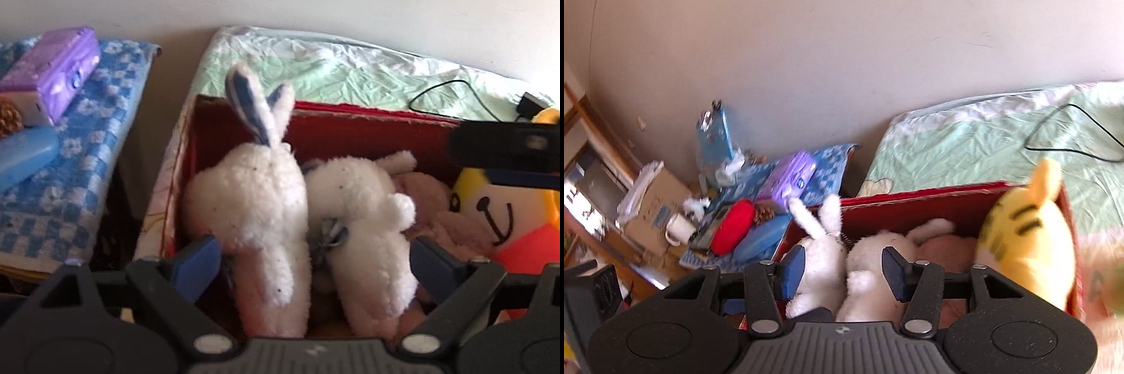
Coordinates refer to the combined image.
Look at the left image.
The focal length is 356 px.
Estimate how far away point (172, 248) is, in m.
0.150
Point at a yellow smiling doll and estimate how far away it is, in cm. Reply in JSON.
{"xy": [513, 219], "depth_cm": 21.3}
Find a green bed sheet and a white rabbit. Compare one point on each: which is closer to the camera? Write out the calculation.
Green bed sheet: at (337, 71), depth: about 53.5 cm
White rabbit: at (256, 190), depth: about 17.2 cm
Depths: 17.2 < 53.5
Answer: white rabbit
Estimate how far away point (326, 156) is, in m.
0.256
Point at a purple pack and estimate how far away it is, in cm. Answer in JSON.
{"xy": [51, 71], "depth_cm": 32.0}
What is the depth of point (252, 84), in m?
0.182
